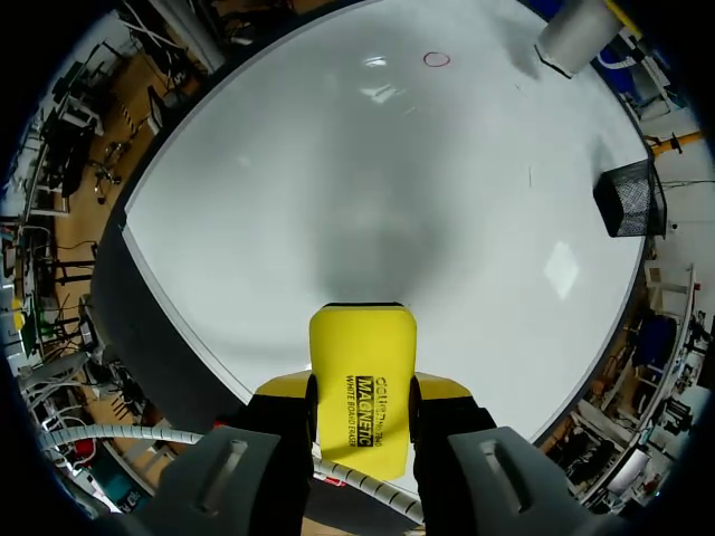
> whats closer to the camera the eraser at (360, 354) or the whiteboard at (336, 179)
eraser
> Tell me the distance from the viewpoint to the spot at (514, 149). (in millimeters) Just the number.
171
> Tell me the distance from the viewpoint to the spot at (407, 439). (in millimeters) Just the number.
92
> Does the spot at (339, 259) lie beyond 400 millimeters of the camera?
no
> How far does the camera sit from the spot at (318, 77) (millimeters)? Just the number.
164
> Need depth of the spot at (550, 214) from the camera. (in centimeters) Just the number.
17.5
